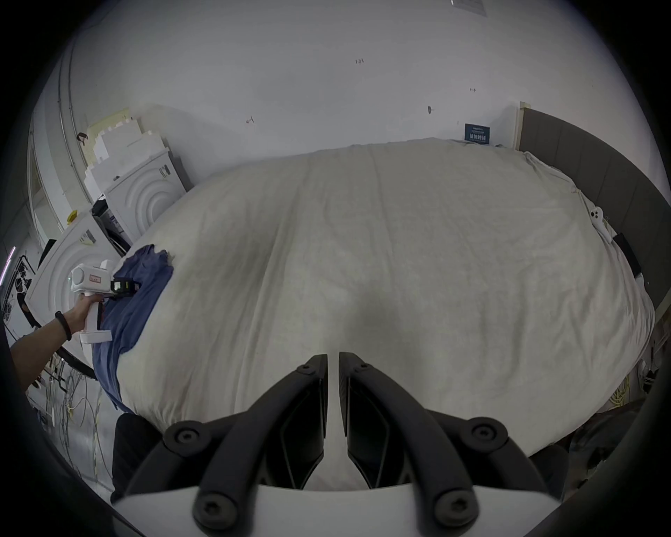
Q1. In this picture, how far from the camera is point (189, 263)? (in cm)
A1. Approximately 39.7 cm.

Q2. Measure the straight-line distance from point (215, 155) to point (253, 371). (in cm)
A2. Just about 135.4 cm.

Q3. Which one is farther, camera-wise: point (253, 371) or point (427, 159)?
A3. My answer is point (427, 159).

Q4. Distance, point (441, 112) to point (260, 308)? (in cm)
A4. The distance is about 122.3 cm.

